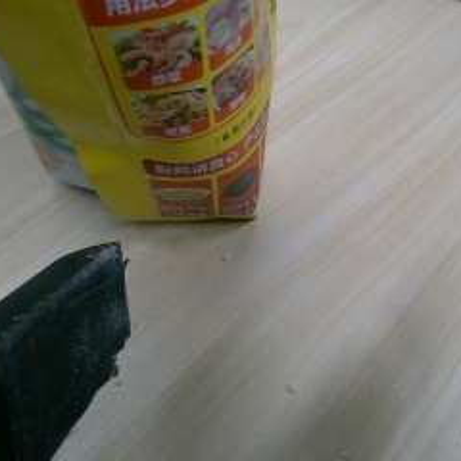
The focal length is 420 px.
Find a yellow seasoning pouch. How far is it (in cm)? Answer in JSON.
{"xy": [135, 77], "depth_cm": 7.7}
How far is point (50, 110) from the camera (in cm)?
8.4
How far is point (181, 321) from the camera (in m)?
0.13
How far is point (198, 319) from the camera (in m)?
0.13
